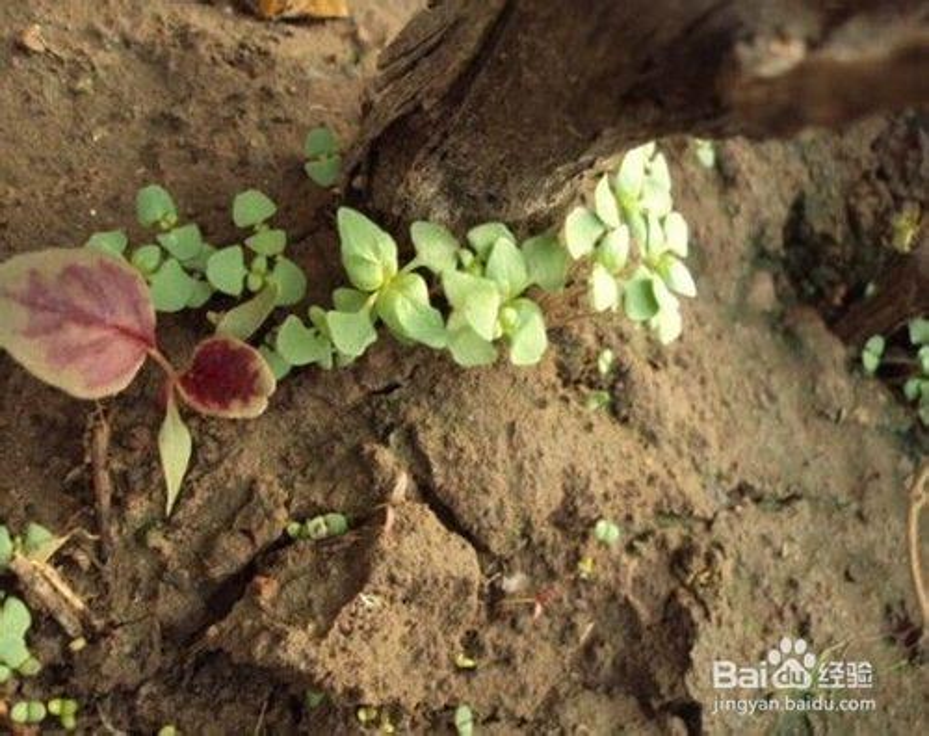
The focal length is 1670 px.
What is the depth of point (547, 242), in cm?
42.2
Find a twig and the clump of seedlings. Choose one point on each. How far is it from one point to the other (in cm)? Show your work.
Twig: at (103, 478), depth ≈ 43.0 cm
Clump of seedlings: at (318, 526), depth ≈ 43.0 cm
Difference across the image ≈ 5.7 cm
Depth difference = 43.0 - 43.0 = 0.0 cm
Straight-line distance = sqrt(difference across the image^2 + depth difference^2) = sqrt(5.7^2 + 0.0^2) = 5.7 cm
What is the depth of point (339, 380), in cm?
44.0
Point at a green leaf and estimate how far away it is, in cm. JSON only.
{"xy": [173, 452], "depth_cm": 42.1}
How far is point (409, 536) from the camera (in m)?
0.427
